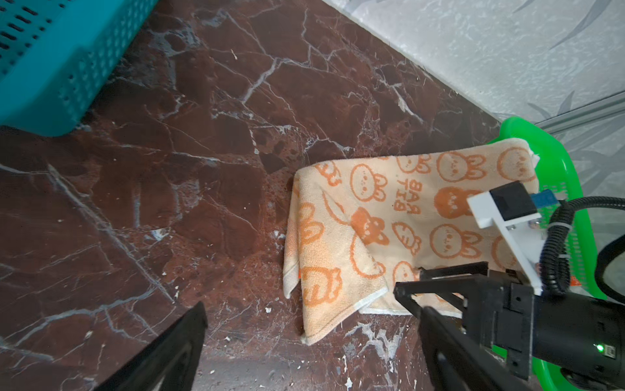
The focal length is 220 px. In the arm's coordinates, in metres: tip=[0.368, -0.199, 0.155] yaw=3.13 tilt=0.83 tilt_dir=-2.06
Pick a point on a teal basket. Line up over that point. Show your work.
Teal basket: pixel (50, 67)
Where the gripper would land: (243, 283)
Offset right in the picture ≈ -0.115 m
Offset up in the picture ≈ 0.106 m
Picture right, in the arm's axes = (cos(yaw), sin(yaw)) = (cos(3.13), sin(3.13)) = (-1.000, 0.012)
Picture up, in the arm's axes = (-sin(yaw), cos(yaw)) = (-0.012, -1.000)
Move = offset right × picture right + offset up × picture up = -0.115 × (-1.000, 0.012) + 0.106 × (-0.012, -1.000) = (0.114, -0.107) m
Target = tip + move = (0.368, -0.199) + (0.114, -0.107) = (0.482, -0.306) m
Length of the move = √(0.114² + (-0.107)²) = 0.156 m
Lined up already (within 0.02 m)? 0.156 ≥ 0.02, so no
